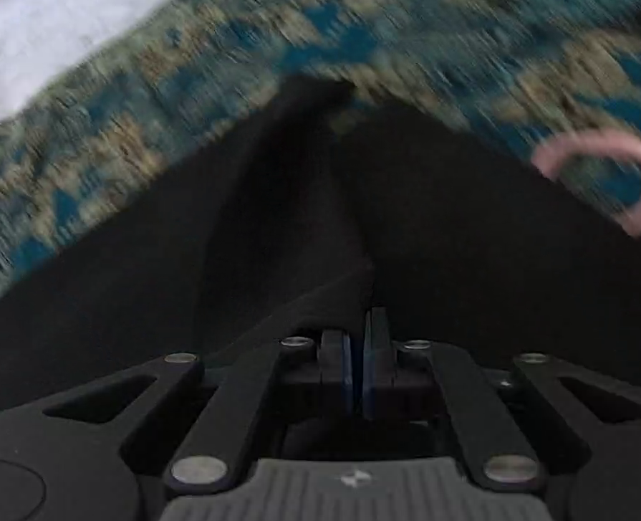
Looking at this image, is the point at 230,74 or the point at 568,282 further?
the point at 230,74

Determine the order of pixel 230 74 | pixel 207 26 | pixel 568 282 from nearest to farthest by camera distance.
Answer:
1. pixel 568 282
2. pixel 230 74
3. pixel 207 26

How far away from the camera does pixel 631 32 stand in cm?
21.9

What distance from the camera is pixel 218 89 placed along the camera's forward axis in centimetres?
33.1

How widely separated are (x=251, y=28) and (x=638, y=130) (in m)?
0.283

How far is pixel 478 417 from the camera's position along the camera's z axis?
0.229 feet

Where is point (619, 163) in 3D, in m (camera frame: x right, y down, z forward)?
(0.115, -0.034, 0.180)

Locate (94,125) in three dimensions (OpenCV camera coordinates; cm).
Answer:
(-17.9, -10.1, 38.3)

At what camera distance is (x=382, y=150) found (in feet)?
0.727

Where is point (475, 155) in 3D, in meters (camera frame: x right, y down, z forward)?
(0.062, -0.041, 0.204)

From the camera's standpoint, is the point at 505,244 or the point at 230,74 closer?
the point at 505,244

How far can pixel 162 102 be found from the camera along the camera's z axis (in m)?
0.356

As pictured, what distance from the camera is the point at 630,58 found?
0.665 feet

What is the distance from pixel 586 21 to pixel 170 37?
1.120 feet

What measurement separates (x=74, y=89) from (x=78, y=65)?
6.0 cm

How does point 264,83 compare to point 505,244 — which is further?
point 264,83

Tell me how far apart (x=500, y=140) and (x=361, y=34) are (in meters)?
0.135

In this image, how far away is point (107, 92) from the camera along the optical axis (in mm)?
413

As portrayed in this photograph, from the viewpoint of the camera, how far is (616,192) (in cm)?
17.5

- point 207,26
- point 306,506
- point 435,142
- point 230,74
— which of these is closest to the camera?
point 306,506

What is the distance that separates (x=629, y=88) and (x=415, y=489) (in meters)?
0.213

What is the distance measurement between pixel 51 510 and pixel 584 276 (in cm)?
16.0

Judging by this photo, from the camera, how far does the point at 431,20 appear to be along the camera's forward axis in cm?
28.4
